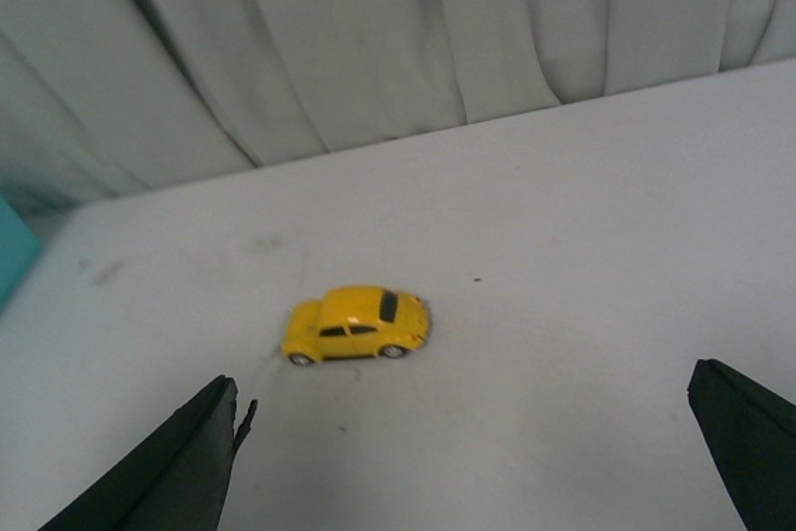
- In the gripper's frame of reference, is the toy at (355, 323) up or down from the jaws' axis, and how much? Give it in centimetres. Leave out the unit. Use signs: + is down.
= 14.9
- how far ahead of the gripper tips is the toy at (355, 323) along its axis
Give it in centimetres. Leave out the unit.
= 21.2
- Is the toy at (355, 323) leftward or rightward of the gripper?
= left
